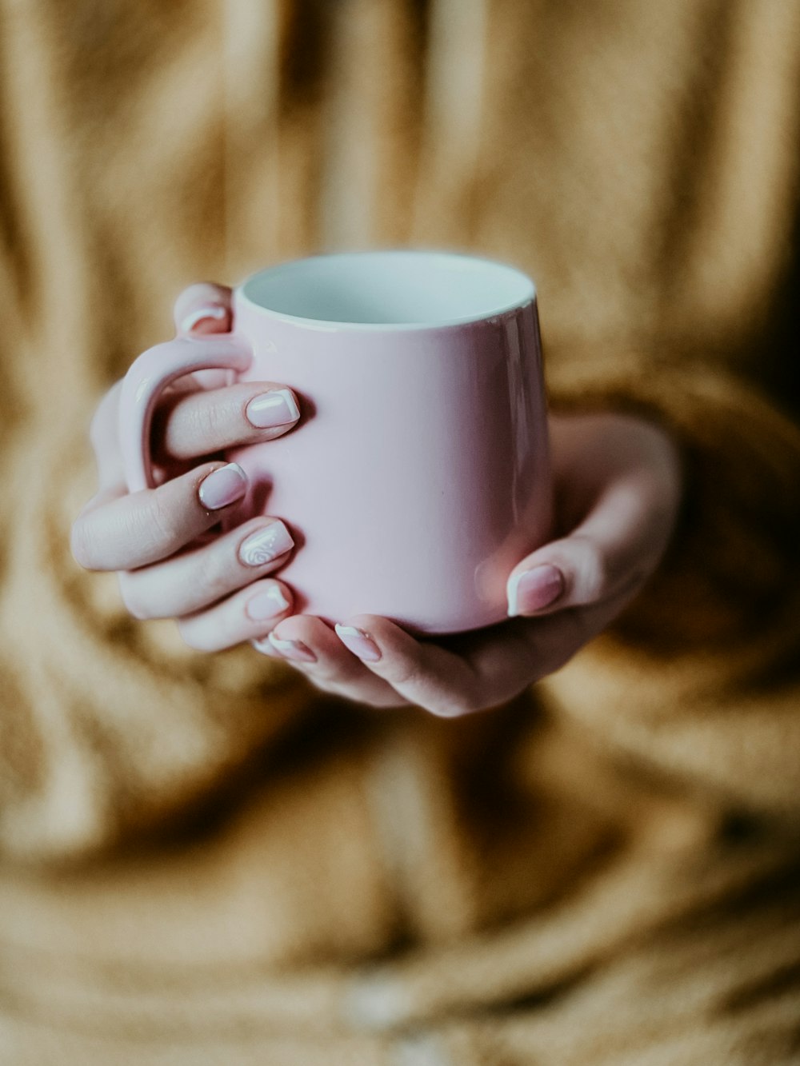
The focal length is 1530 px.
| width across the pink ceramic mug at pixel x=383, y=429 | 10.6 centimetres |
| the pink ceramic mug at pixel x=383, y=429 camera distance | 42.0 centimetres |
